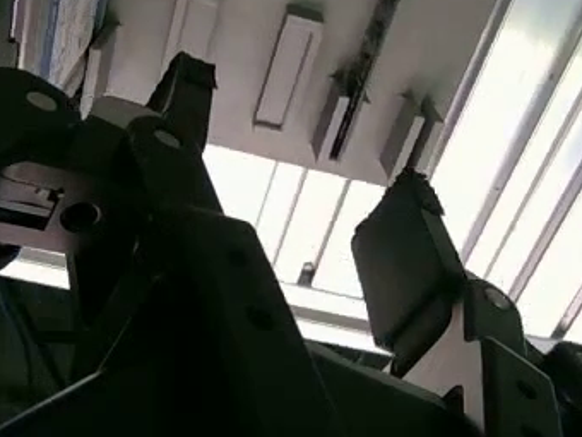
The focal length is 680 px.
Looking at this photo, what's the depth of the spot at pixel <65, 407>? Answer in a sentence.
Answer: The camera is 6.9 cm from the spot at pixel <65, 407>.
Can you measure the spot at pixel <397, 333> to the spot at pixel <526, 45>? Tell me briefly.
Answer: Close to 23.6 cm.
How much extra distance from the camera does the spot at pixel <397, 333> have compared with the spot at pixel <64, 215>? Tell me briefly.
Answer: About 3.3 cm further away.
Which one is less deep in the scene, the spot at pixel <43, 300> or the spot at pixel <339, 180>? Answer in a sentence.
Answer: It's the spot at pixel <339, 180>.
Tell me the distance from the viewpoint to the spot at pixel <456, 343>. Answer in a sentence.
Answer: It's roughly 11.4 cm from the lens.
